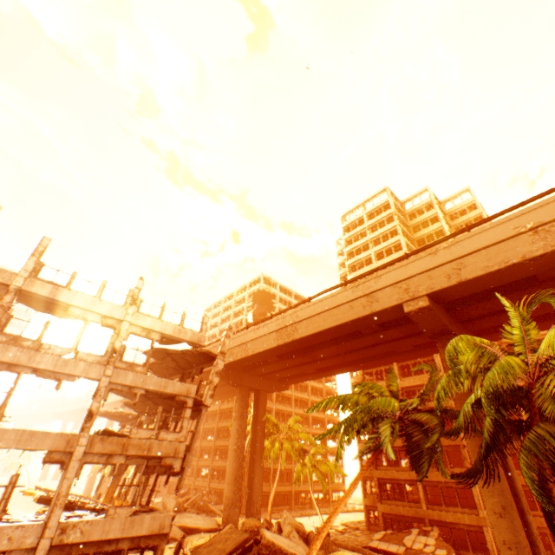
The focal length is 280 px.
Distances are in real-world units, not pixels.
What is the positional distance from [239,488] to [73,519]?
21.8 metres

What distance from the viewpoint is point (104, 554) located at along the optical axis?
13922mm

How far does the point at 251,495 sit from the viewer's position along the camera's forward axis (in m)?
29.8

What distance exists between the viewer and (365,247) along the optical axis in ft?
155

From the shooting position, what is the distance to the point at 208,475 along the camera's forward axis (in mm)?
48000

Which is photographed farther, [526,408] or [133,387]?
[133,387]

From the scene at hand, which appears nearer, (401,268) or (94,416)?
(94,416)

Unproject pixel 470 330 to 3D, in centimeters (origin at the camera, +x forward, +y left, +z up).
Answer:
(2245, -1561, -432)

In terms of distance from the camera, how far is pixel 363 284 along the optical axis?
21625 millimetres

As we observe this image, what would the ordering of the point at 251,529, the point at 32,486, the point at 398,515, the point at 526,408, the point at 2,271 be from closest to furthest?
the point at 526,408, the point at 2,271, the point at 251,529, the point at 398,515, the point at 32,486

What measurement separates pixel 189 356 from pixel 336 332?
12.0 m

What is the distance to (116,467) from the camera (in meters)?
12.9

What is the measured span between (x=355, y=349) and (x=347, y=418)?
600 inches

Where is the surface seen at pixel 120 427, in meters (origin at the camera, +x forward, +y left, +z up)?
(25.91, 14.61, -14.05)

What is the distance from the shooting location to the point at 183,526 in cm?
2464

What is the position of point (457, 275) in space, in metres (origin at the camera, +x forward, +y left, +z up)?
(17.02, -11.03, 0.13)

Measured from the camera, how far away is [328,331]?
2353cm

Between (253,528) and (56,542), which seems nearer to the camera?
(56,542)

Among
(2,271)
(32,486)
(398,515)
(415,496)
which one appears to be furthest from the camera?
(32,486)

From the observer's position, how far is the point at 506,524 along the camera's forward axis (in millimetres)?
13938

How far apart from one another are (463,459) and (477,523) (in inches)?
185

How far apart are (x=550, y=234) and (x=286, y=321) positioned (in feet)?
62.8

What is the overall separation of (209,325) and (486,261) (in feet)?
211
